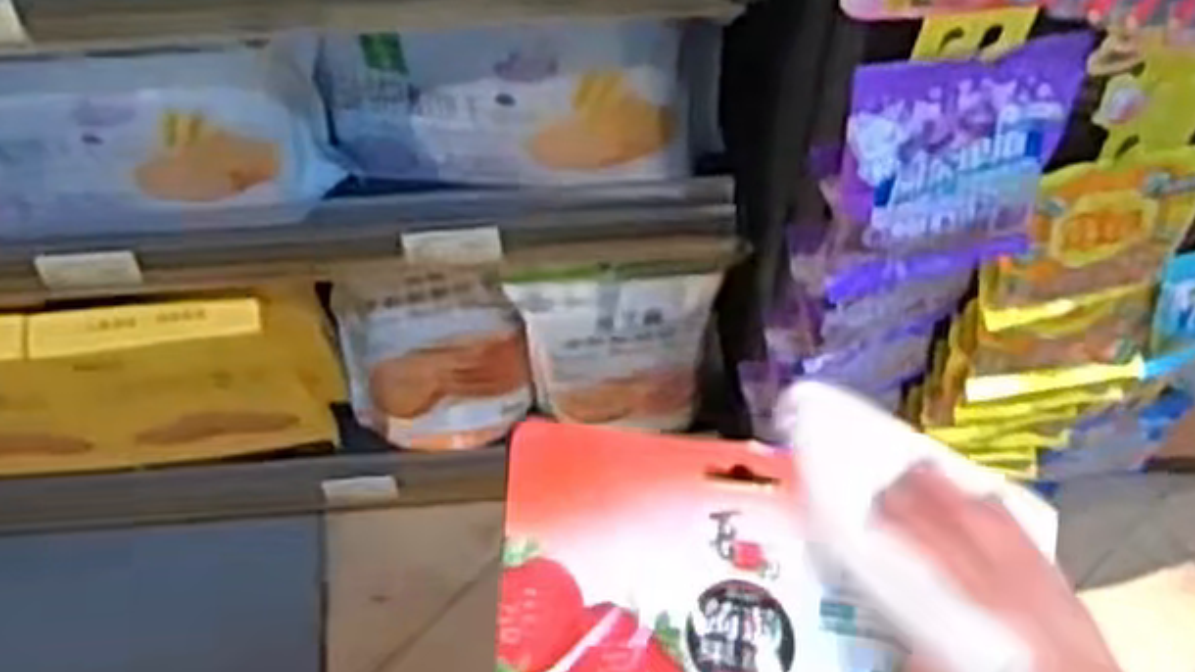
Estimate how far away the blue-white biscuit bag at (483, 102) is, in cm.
95.6
